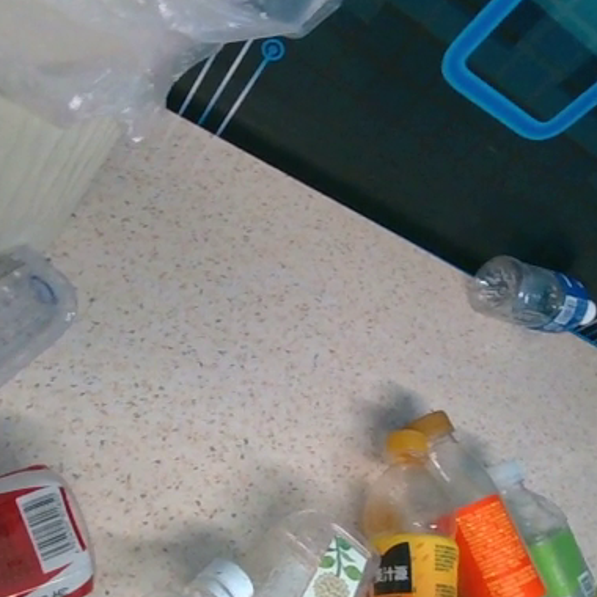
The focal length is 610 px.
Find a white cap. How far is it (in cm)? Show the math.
Location: (222, 577)
Endpoints: (216, 596), (244, 571)
Size in pixels = √((244 − 216)² + (596 − 571)²) = 38 px
True size ≈ 2.0 cm
Depth = focal length × true size / size in pixels = 610 × 2.0 / 38 = 32.1 cm
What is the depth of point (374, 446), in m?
0.480
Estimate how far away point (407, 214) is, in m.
0.612
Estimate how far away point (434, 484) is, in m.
0.441
